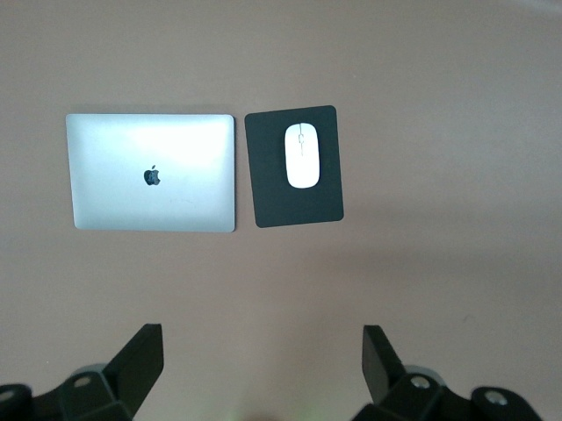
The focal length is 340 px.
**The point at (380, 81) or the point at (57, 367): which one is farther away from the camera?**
The point at (57, 367).

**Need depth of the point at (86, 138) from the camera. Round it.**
Approximately 24 in.

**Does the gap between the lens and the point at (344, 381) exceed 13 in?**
Yes.

